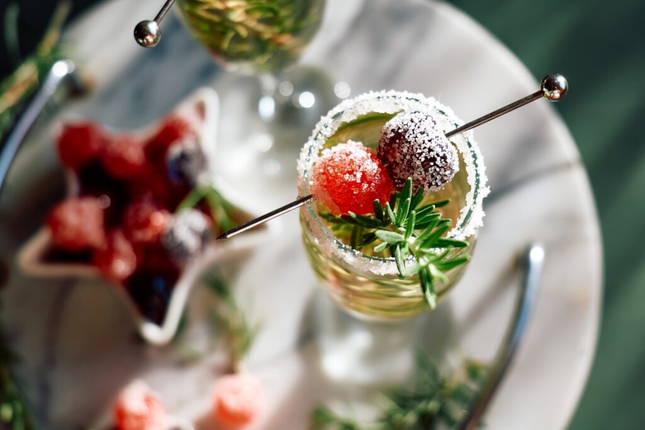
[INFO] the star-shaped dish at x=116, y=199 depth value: 0.391 meters
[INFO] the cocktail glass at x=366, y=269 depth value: 0.280 meters
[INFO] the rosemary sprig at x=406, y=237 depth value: 0.274 meters
